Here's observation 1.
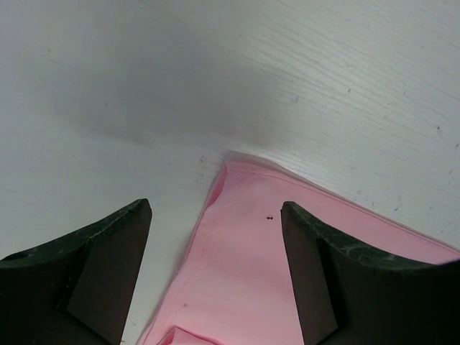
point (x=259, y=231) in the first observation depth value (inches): 8.3
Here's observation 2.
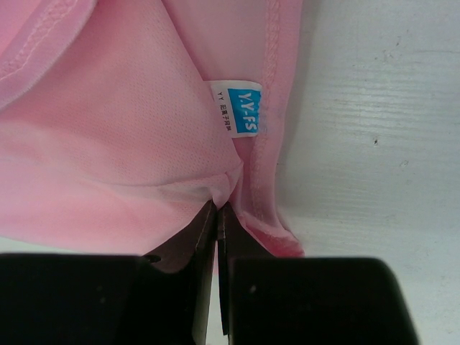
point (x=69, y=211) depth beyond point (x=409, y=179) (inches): 2.2
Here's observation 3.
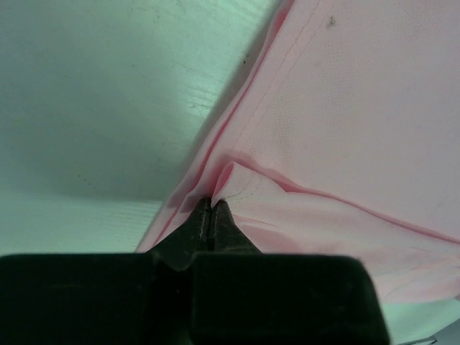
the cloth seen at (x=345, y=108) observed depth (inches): 5.5
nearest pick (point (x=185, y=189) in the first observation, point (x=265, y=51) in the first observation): point (x=265, y=51) in the first observation
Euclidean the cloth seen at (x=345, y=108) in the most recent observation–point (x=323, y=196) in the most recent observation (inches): 2.5
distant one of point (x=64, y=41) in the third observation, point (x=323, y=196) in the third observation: point (x=323, y=196) in the third observation
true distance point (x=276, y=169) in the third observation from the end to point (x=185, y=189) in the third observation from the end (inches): 2.5
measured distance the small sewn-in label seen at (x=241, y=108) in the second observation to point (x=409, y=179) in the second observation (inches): 3.1
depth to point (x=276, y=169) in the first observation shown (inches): 7.4
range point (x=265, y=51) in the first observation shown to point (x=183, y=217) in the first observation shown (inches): 4.9
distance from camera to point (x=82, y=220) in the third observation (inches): 5.4
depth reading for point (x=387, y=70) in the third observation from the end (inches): 6.2
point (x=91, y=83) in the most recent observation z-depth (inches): 3.9
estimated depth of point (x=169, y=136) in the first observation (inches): 7.1
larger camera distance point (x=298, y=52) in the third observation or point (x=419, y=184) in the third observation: point (x=419, y=184) in the third observation
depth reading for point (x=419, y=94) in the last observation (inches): 5.8
